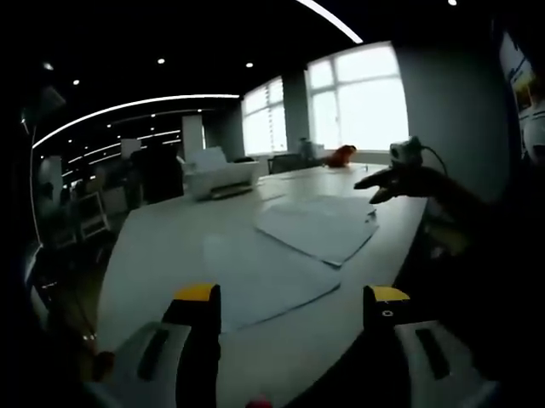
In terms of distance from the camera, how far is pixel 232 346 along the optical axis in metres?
0.152

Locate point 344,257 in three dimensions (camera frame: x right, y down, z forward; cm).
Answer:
(10.7, 10.0, 31.2)

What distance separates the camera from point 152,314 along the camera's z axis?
17.4 centimetres

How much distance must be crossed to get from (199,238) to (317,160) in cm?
234.0

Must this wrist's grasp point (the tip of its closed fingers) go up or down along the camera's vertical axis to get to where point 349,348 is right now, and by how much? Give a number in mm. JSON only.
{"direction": "down", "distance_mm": 108}

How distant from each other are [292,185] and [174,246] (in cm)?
71.7

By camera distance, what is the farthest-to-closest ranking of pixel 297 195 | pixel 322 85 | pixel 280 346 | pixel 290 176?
1. pixel 322 85
2. pixel 290 176
3. pixel 297 195
4. pixel 280 346

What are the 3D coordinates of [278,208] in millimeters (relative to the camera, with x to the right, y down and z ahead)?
(-29, 15, 618)

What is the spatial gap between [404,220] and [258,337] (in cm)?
46.8

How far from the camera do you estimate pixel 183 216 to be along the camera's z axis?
62.1 cm

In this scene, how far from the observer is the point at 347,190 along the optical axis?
31.78 inches

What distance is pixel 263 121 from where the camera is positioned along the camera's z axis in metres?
3.974

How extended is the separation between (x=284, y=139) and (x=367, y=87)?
2011 millimetres

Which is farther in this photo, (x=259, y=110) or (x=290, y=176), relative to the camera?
(x=259, y=110)

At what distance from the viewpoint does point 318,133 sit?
9.868 ft

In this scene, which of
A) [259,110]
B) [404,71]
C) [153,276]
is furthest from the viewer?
[259,110]

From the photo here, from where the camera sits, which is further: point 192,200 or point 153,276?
point 192,200

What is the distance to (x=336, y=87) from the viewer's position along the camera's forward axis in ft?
8.056

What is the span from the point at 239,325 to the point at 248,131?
16.278ft

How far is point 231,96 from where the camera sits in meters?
3.929

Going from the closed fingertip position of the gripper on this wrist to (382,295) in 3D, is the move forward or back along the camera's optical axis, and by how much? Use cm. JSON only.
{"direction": "back", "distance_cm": 4.2}

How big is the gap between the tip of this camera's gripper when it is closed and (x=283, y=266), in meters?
0.192

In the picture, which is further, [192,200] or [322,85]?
[322,85]

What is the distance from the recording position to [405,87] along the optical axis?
1.629m

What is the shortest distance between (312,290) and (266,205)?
0.465m

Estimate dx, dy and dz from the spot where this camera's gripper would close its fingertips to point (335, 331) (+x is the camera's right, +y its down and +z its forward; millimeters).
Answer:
(61, 100, 44)

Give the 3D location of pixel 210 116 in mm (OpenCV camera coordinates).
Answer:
(-2873, -3314, 5795)
